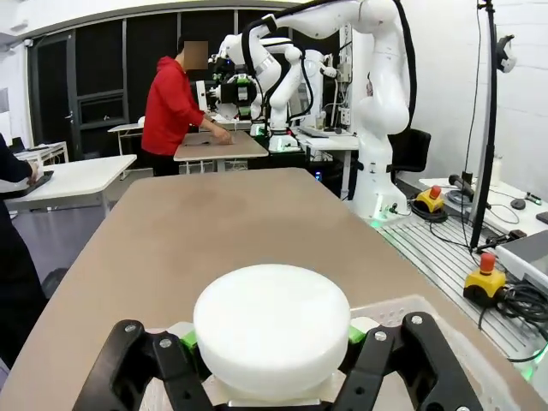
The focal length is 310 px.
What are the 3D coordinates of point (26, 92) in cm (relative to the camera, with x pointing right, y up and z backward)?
(-405.9, 195.0, -367.7)

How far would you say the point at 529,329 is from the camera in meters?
0.46

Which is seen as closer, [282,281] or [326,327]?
[326,327]

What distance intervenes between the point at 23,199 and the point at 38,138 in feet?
15.04

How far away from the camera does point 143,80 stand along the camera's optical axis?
161.55 inches

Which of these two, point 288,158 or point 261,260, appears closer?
point 261,260

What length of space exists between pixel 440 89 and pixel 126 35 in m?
4.30

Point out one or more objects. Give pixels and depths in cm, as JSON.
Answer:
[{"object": "white cap", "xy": [273, 330], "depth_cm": 9.7}]

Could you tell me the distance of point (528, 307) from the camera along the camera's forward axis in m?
0.46

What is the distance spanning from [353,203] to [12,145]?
419.8cm

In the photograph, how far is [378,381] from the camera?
8.1 centimetres

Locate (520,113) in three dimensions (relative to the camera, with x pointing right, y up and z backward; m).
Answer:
(2.054, 0.811, -1.892)

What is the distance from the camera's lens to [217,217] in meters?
0.68

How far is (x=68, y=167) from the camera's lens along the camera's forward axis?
4.200ft

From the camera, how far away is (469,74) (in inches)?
92.90

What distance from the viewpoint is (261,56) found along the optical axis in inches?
30.76

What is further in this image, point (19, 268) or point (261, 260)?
point (19, 268)

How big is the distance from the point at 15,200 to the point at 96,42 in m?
4.20
